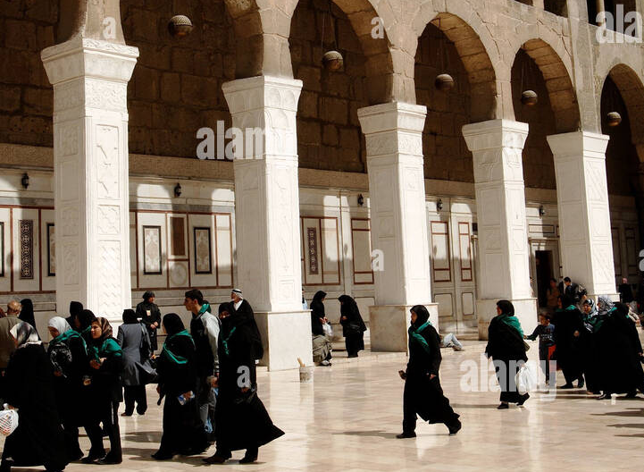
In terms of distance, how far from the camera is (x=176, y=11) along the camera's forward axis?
60.0 ft

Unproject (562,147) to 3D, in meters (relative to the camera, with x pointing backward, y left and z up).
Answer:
(-21.50, -5.06, 1.87)

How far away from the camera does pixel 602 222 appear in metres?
21.9

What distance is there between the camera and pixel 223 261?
1894 centimetres

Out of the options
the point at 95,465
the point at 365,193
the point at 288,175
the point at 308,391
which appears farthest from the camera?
the point at 365,193

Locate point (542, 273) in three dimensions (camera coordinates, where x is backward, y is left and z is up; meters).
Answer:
(-26.87, -5.77, -0.98)

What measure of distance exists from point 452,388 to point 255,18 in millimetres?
6184

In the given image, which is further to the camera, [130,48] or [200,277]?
[200,277]

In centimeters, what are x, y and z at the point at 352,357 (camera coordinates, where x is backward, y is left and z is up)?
(-1754, -52, -209)

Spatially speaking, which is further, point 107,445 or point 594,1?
point 594,1

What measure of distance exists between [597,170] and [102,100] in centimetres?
1257

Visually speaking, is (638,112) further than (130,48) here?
Yes

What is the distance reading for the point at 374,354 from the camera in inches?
698

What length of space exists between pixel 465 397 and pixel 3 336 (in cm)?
554

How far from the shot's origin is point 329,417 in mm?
10429

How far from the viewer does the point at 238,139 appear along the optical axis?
15.2 meters

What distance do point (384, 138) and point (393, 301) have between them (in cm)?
282

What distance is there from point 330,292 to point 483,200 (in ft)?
12.1

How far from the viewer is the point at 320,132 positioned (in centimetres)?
2131

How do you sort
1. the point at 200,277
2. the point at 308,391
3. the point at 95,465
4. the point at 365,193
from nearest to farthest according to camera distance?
the point at 95,465 < the point at 308,391 < the point at 200,277 < the point at 365,193

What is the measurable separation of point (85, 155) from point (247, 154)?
132 inches

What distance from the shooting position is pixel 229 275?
18995mm

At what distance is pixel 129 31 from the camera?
1749cm
